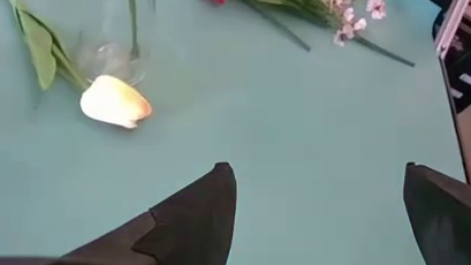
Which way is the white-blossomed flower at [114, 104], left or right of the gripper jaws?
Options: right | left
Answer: left
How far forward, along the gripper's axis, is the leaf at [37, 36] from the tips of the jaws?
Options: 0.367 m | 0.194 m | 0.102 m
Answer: 0.194 m
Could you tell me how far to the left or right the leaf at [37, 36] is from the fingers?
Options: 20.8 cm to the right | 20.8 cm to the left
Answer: 20.8 cm to the left
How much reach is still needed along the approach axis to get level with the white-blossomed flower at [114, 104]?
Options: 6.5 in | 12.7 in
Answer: 6.5 in
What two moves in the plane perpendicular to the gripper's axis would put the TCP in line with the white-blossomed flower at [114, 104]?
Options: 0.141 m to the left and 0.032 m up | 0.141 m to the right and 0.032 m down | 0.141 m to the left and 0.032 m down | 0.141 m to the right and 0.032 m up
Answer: 0.141 m to the left and 0.032 m down
